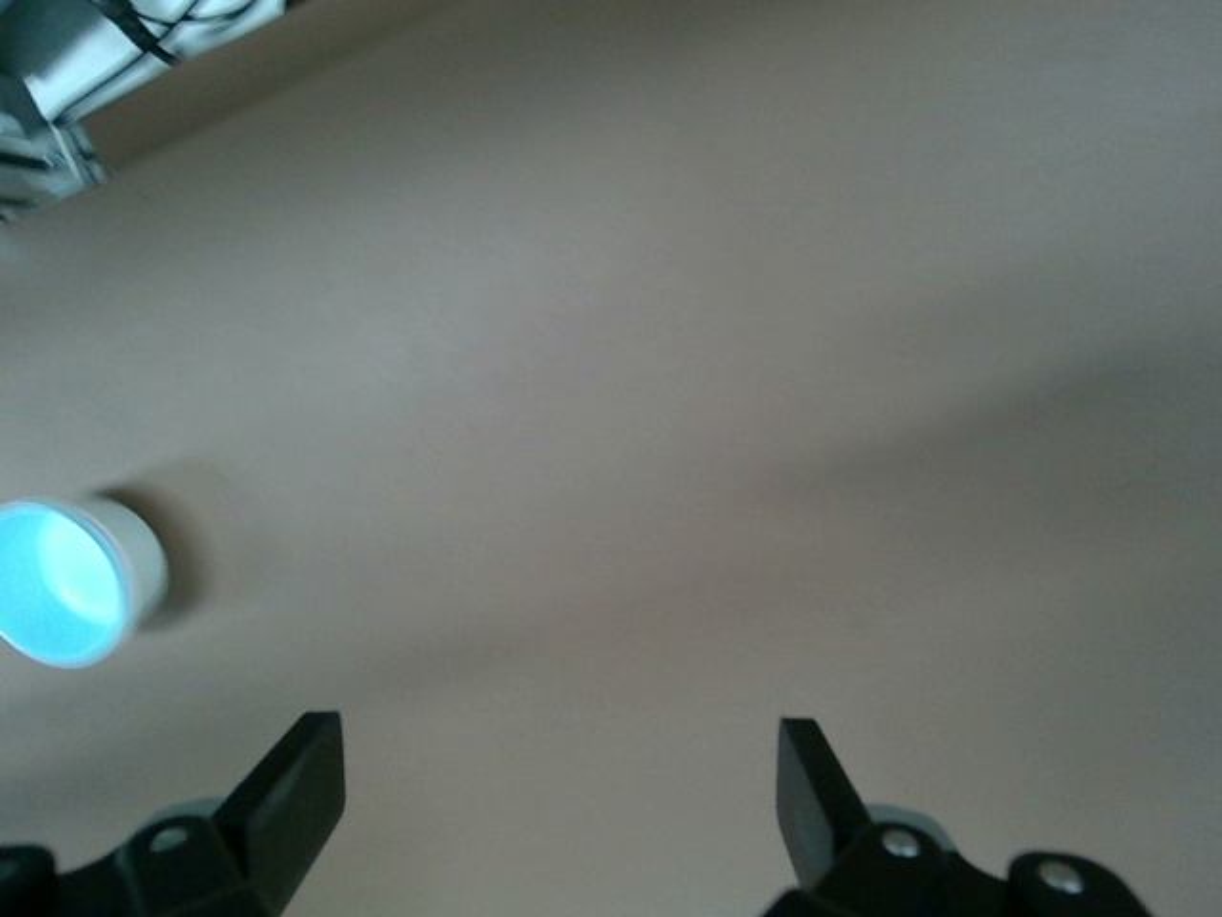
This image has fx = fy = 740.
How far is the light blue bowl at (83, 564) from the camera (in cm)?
53.4
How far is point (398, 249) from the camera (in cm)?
48.8
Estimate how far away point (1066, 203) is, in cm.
42.5
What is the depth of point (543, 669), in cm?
54.1
